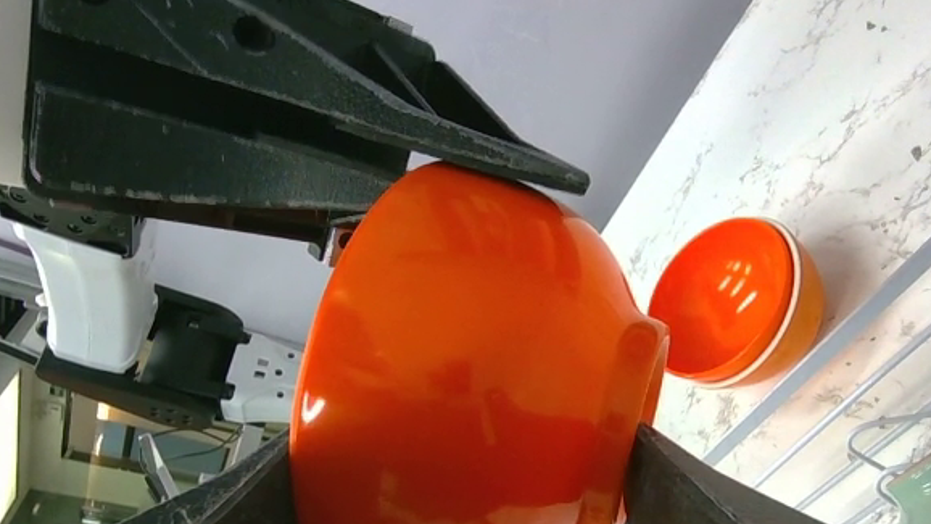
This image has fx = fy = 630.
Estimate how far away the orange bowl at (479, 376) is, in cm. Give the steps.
Actual size ≈ 6.8 cm
Edges: (306, 347), (632, 437)
Apparent size = √((632 − 306)² + (437 − 347)²) = 338 px
Distance = focal length × actual size / apparent size = 630 × 6.8 / 338 = 12.7 cm
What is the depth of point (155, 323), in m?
0.480
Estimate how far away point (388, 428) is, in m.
0.117
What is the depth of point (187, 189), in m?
0.147
